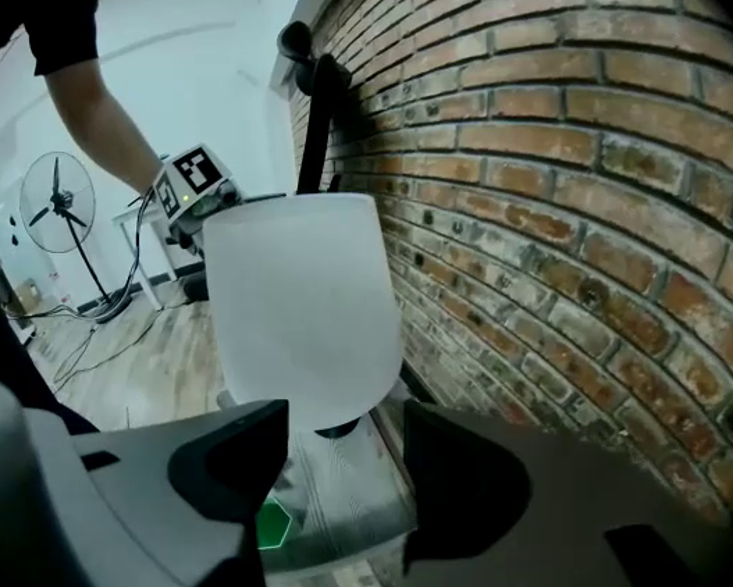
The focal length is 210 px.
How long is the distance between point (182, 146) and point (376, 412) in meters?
2.08

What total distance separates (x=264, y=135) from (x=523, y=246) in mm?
1876

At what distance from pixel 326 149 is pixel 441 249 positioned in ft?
1.26

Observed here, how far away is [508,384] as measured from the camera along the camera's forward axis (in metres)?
0.38

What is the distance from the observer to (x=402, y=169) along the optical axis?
1.632 ft

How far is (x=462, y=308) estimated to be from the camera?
0.46 meters

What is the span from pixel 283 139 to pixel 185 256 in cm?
132.5

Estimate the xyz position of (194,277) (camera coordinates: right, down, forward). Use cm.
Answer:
(-56.6, -5.6, 57.0)

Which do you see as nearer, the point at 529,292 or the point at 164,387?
the point at 529,292

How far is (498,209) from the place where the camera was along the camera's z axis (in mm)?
320

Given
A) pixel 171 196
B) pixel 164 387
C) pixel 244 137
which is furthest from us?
pixel 244 137

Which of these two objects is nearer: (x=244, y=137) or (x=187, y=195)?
(x=187, y=195)

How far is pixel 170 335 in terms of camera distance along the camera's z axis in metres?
0.96

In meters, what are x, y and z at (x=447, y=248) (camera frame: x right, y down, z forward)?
(0.179, -0.100, 0.453)

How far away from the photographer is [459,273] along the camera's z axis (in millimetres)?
442

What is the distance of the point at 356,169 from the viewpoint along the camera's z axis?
27.40 inches

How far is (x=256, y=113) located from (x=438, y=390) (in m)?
2.10

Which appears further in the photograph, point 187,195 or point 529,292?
point 529,292

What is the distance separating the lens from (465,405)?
514mm

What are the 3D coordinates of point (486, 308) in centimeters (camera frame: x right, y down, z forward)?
(24.1, 2.8, 39.9)

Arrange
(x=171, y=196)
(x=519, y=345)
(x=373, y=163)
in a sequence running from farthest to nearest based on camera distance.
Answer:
1. (x=373, y=163)
2. (x=519, y=345)
3. (x=171, y=196)

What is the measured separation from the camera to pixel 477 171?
32.9cm

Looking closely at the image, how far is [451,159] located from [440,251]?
0.646 ft
